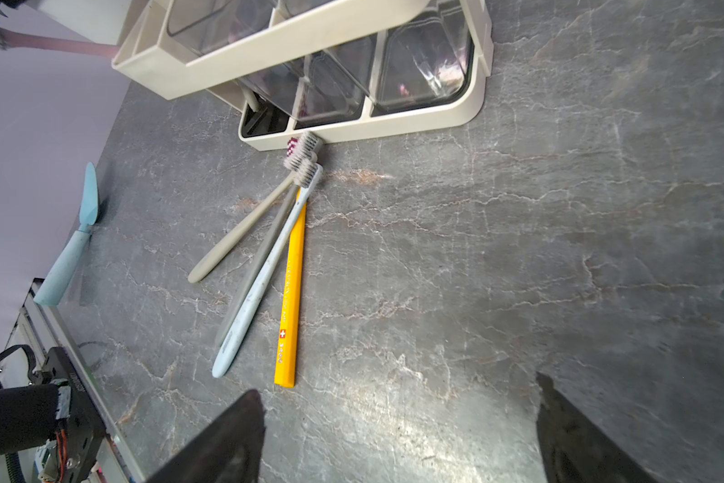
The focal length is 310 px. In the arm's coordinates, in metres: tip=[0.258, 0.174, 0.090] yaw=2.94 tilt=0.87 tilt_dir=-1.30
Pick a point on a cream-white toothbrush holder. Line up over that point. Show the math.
Cream-white toothbrush holder: pixel (319, 22)
Going straight down, the gripper lands at: (470, 378)
Gap right in the image ≈ -0.034 m
Gap up in the image ≈ 0.146 m
Image right, in the arm's axes = (cos(yaw), sin(yaw)) = (cos(2.94), sin(2.94)) = (-0.980, 0.200)
Image up, in the arm's axes = (-sin(yaw), cos(yaw)) = (-0.200, -0.980)
Move = gap right * image right + gap up * image up = -0.034 * (-0.980, 0.200) + 0.146 * (-0.200, -0.980) = (0.004, -0.150) m
Goal = tip + move = (0.258, 0.174) + (0.004, -0.150) = (0.262, 0.024) m
Distance to move = sqrt(0.004^2 + (-0.150)^2) = 0.150 m
Lined up before the move (within 0.02 m)? 0.150 >= 0.02, so no
